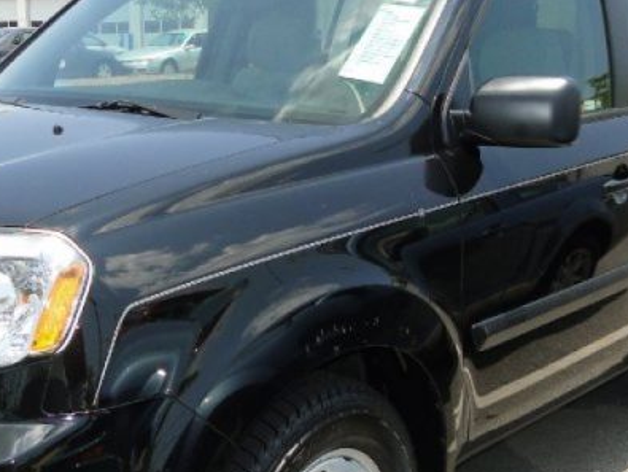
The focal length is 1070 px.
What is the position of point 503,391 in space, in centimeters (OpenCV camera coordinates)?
(54, 45, 312)

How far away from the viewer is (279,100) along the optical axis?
9.69ft

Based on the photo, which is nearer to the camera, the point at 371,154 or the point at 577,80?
the point at 371,154

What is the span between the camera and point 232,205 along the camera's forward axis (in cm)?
233

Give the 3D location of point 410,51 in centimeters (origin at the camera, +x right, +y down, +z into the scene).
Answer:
(26, -50, 293)

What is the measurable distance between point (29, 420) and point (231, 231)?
1.99 feet

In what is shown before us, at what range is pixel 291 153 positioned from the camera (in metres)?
2.55

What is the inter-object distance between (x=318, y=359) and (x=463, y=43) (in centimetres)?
110

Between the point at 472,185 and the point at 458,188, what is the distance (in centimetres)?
6

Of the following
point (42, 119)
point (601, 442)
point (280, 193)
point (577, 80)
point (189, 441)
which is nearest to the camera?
point (189, 441)

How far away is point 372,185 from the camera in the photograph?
265 cm

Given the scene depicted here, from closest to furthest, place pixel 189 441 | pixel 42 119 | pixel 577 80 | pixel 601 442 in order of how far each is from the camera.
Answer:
pixel 189 441, pixel 42 119, pixel 577 80, pixel 601 442

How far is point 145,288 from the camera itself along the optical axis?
208cm

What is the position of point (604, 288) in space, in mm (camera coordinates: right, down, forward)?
(922, 169, 3480)

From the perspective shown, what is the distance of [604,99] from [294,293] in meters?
1.71

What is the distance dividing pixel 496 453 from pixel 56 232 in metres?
2.67

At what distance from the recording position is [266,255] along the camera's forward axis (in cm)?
232

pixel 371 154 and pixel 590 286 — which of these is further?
pixel 590 286

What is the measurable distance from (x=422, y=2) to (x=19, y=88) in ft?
4.35

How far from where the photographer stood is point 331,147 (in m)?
2.62

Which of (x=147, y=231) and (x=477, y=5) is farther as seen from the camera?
(x=477, y=5)

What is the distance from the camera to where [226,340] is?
2164 mm

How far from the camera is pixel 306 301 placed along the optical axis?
2.33 m
